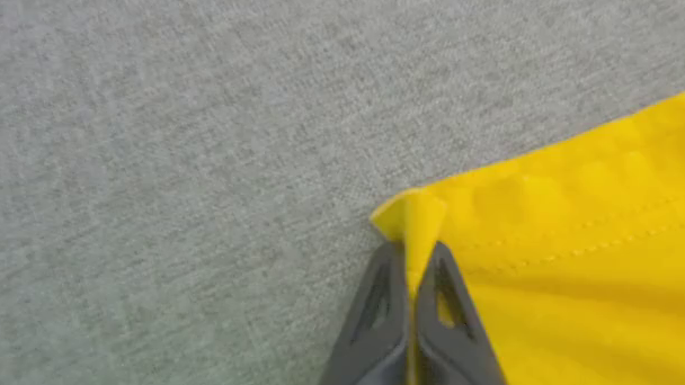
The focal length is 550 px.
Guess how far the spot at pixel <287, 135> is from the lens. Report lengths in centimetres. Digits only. 10.8
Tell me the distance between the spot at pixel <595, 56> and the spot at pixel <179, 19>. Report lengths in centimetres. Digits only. 8.7
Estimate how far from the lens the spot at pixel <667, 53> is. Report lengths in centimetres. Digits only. 10.9
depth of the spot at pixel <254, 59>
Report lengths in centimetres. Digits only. 11.5
